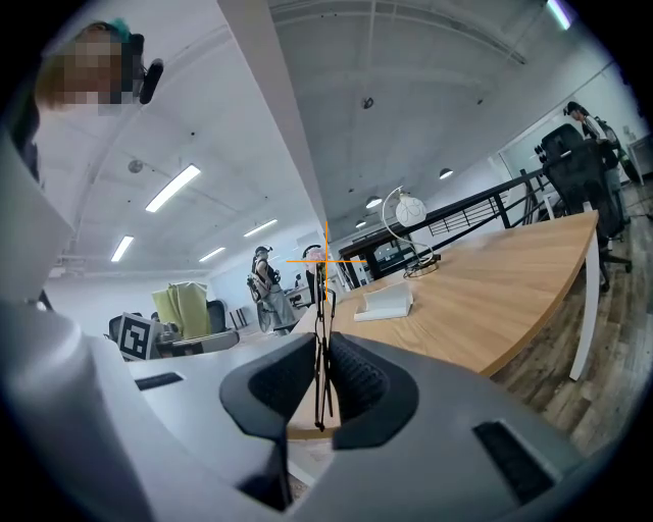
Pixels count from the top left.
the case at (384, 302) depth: 47 centimetres.
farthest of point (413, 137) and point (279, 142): Point (413, 137).
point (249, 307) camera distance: 510 centimetres.
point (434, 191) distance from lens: 482 centimetres.
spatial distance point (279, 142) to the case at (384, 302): 341 centimetres.
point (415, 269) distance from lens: 65 centimetres.
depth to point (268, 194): 408 centimetres.
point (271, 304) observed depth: 217 centimetres.
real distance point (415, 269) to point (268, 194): 442 centimetres.
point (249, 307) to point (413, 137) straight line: 731 centimetres.
